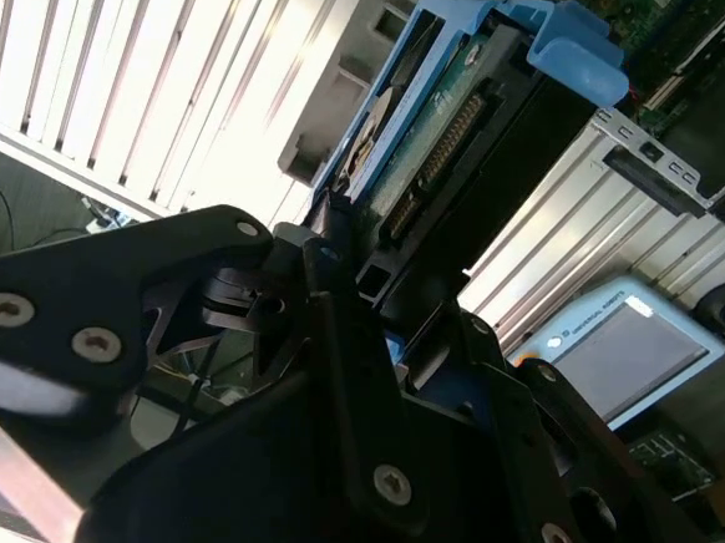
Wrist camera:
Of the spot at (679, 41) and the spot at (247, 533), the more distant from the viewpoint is the spot at (679, 41).
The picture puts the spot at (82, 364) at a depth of 63 mm.
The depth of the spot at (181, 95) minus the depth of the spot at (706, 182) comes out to 115 mm.
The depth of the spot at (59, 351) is 63 mm.
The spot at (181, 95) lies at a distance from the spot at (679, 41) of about 485 mm.
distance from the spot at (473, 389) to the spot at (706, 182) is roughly 425 mm
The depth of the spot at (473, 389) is 102 mm.
